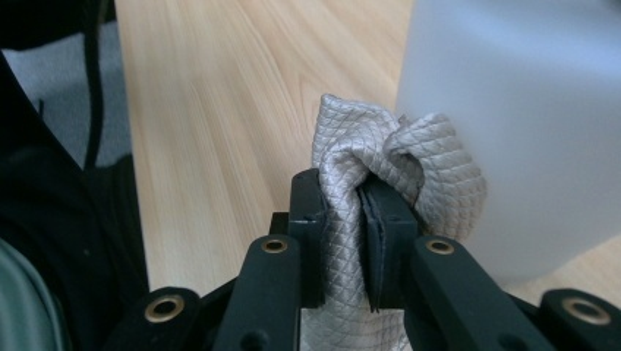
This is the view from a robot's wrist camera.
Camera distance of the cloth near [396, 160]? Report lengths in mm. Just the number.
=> 89
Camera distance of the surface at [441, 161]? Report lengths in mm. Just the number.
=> 79
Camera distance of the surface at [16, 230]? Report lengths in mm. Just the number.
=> 231
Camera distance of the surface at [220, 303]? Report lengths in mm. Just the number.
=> 65
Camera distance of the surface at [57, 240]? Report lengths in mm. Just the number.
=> 237
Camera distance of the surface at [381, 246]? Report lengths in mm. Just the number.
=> 75
